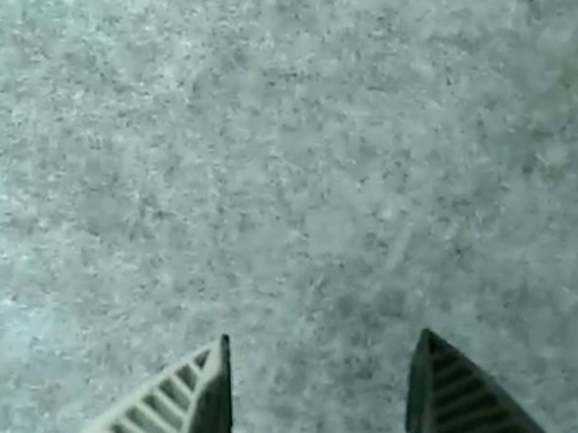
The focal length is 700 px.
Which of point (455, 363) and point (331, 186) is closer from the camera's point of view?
point (455, 363)

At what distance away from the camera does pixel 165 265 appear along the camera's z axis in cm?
17.3

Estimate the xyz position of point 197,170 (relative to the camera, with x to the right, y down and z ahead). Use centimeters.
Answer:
(-2.3, -1.1, 17.6)

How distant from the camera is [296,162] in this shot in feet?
0.575

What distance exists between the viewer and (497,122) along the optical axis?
0.581ft

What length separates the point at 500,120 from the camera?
0.177m

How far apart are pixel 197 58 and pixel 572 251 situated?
0.105 meters

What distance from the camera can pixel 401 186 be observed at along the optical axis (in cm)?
17.4

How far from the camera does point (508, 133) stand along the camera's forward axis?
177 millimetres

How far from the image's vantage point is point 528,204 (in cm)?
17.4

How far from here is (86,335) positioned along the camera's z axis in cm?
17.1

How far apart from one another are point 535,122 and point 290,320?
0.079 metres

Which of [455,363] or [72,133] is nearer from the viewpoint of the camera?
[455,363]

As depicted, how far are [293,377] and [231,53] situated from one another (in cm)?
8.2

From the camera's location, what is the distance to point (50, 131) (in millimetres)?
177

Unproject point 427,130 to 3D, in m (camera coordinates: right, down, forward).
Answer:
(0.035, -0.022, 0.176)

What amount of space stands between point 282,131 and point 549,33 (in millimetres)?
72

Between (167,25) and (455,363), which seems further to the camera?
(167,25)

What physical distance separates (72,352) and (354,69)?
0.322 ft

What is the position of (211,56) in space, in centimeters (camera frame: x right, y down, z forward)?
(-1.9, -4.0, 17.9)

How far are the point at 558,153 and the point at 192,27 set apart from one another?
0.318 feet
